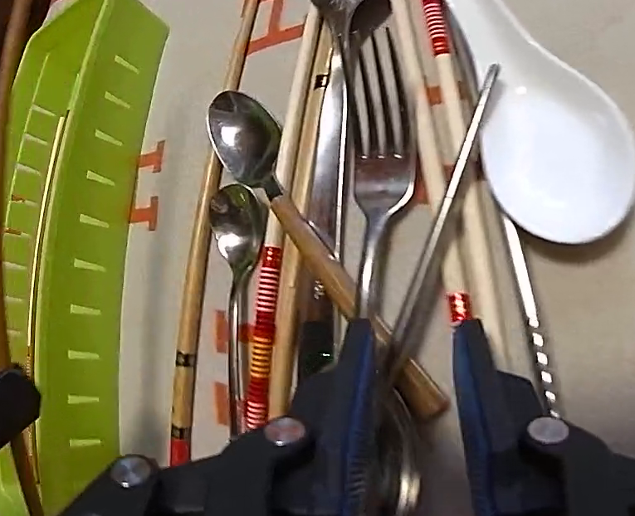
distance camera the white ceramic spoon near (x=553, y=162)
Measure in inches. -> 4.9 in
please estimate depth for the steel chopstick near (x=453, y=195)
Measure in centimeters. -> 14.1 cm
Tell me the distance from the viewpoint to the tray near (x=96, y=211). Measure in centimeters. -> 22.6 cm
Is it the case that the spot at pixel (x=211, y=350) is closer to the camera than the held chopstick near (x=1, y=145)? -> No
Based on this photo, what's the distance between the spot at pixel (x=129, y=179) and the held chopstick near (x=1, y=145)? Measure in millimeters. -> 104 mm
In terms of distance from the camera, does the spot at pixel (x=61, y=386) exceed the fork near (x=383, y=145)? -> Yes
